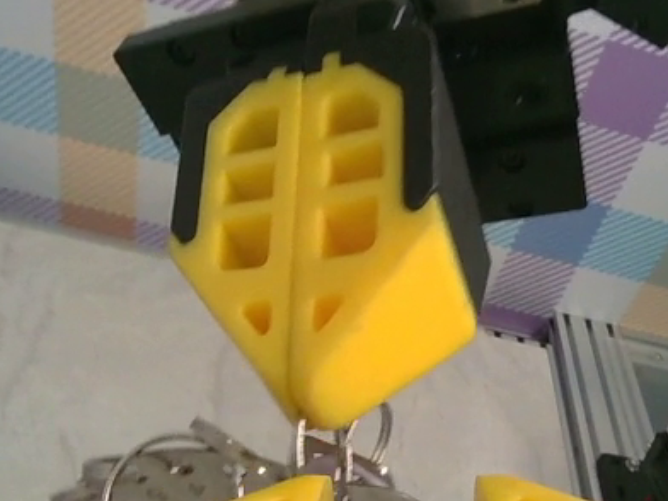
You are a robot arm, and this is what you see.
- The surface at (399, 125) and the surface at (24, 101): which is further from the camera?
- The surface at (24, 101)
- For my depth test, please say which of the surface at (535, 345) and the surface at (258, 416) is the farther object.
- The surface at (535, 345)
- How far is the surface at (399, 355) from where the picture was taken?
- About 11 centimeters
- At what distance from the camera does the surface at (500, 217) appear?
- About 17 centimeters
